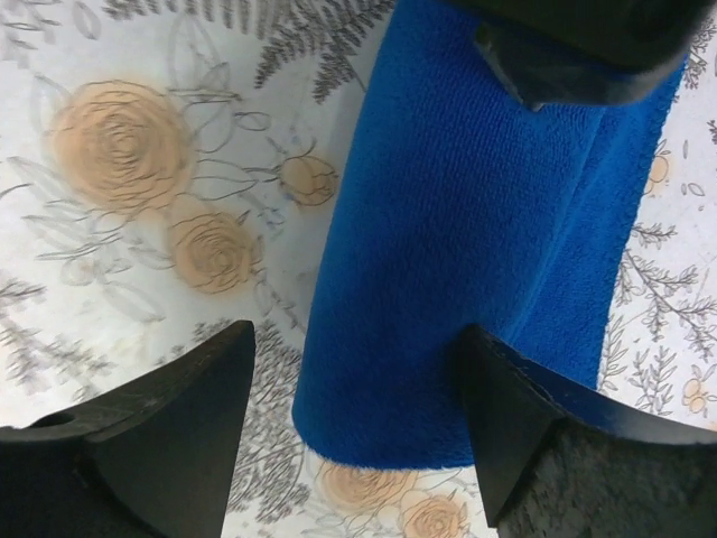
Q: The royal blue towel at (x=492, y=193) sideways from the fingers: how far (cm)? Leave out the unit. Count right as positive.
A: 3.6
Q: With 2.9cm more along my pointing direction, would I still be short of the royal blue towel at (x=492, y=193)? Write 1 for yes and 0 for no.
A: 0
